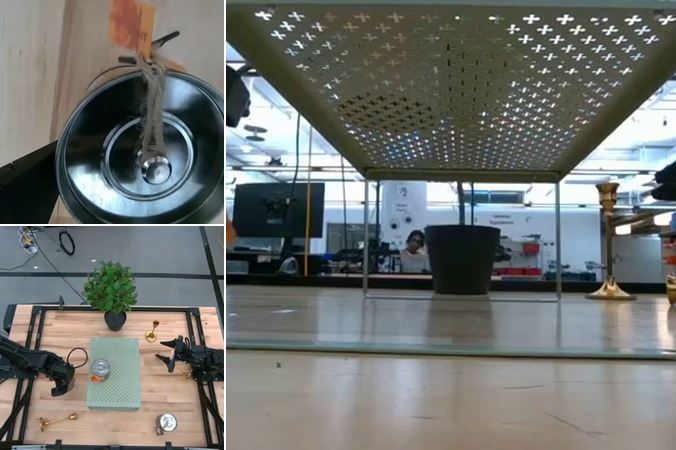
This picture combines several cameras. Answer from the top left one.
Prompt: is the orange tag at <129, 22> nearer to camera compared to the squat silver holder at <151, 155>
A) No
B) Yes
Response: A)

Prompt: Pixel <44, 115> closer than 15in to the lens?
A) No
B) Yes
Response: B)

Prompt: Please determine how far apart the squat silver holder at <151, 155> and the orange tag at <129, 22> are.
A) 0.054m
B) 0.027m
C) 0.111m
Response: C)

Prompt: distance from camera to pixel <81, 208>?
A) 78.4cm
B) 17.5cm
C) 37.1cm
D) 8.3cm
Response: D)

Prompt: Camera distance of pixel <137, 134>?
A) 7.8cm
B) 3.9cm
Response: A)

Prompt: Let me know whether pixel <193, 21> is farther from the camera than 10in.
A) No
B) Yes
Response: A)

